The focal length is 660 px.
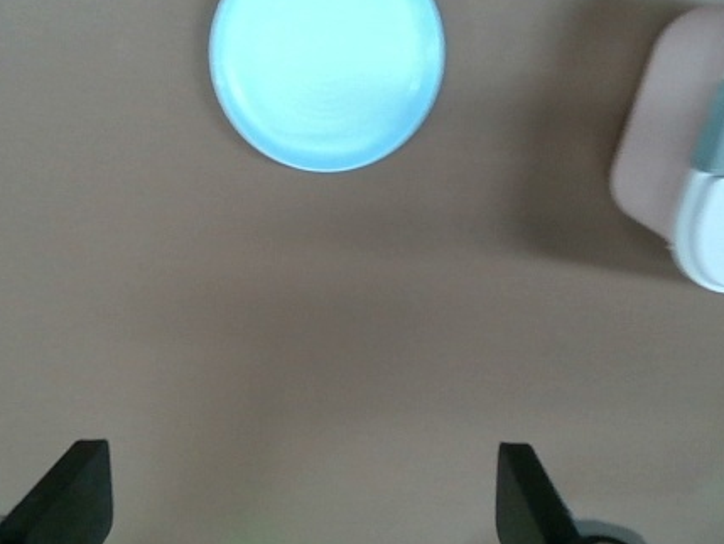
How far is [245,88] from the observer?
0.518 meters

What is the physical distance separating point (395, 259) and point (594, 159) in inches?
8.22

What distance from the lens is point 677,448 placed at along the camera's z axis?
77.1 cm

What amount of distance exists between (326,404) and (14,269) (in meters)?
0.309

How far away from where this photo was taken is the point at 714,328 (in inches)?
28.20

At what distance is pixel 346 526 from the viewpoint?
71.2 cm

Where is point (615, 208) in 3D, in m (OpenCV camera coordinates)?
(0.245, -0.062, 0.636)

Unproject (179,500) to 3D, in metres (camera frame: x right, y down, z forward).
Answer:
(-0.181, 0.226, 0.657)

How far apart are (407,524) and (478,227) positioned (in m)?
0.341

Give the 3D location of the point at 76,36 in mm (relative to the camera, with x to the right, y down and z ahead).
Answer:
(-218, -180, 482)

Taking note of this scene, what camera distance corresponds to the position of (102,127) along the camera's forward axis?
1.677ft

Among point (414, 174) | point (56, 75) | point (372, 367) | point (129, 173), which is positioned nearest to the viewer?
point (56, 75)

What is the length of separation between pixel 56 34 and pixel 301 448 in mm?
436

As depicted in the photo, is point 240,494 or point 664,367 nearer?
point 240,494

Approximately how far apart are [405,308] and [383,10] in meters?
0.270

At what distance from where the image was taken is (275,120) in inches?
20.97

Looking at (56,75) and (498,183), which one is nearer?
(56,75)

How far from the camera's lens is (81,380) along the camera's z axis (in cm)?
58.8

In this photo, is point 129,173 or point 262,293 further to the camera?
point 262,293

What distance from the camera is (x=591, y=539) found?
0.386 ft

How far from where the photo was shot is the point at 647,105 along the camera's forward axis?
22.05 inches

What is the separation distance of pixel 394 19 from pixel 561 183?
0.726 ft

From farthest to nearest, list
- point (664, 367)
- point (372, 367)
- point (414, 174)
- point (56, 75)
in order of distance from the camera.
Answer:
1. point (664, 367)
2. point (372, 367)
3. point (414, 174)
4. point (56, 75)
